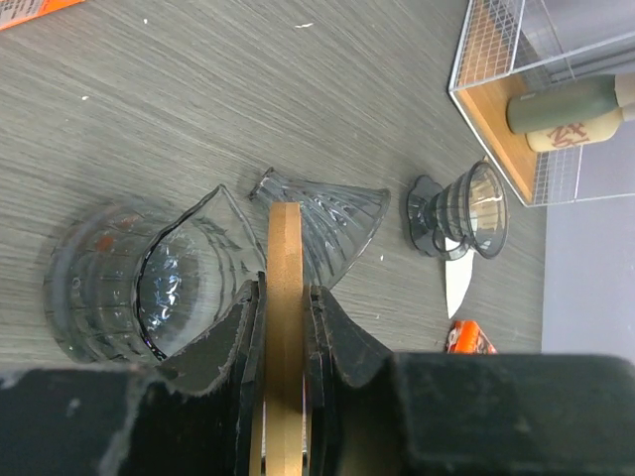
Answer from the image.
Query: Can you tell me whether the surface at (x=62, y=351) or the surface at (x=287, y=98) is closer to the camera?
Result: the surface at (x=62, y=351)
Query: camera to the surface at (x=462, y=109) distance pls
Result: 60.3 centimetres
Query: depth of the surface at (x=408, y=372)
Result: 3.4 centimetres
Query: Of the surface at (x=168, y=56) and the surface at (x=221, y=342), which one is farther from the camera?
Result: the surface at (x=168, y=56)
